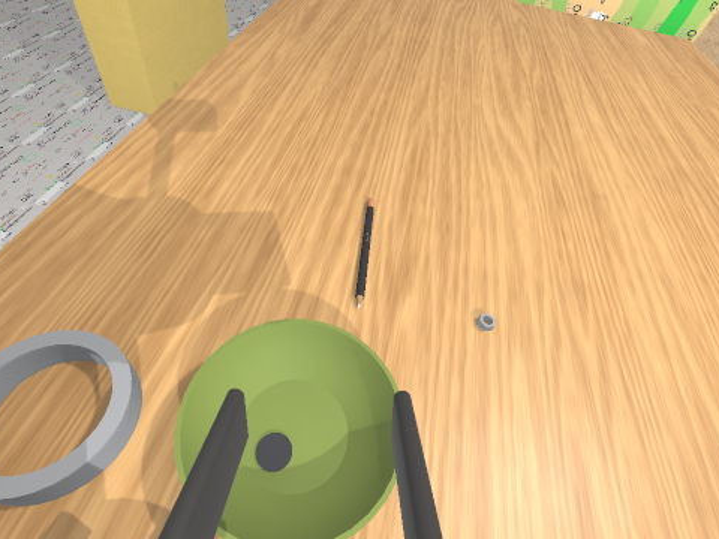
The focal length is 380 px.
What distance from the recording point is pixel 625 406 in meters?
0.303

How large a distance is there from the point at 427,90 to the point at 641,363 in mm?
457

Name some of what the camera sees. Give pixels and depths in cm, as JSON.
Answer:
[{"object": "pen", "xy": [364, 252], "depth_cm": 35.0}, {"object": "coin", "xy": [274, 452], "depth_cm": 23.5}, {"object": "nut", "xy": [489, 319], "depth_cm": 33.0}, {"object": "bowl", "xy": [318, 418], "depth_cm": 25.5}]

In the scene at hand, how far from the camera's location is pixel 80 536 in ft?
0.654

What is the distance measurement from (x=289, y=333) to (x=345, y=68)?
19.33 inches

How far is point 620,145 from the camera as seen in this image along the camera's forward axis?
0.568 m

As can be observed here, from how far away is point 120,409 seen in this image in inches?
8.64

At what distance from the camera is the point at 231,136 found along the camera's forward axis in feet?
1.448

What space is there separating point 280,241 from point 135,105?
1.914 meters

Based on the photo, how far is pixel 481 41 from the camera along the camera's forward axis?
0.757m

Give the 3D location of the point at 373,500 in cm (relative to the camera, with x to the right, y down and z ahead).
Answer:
(0.7, 12.4, 20.5)

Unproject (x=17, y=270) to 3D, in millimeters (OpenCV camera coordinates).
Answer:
(-271, 0, 290)

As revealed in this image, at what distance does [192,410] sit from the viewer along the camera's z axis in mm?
220

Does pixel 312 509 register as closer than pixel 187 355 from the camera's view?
Yes

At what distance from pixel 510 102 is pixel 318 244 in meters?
0.438

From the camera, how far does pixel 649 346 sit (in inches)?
13.53

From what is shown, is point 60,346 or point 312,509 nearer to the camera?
point 312,509
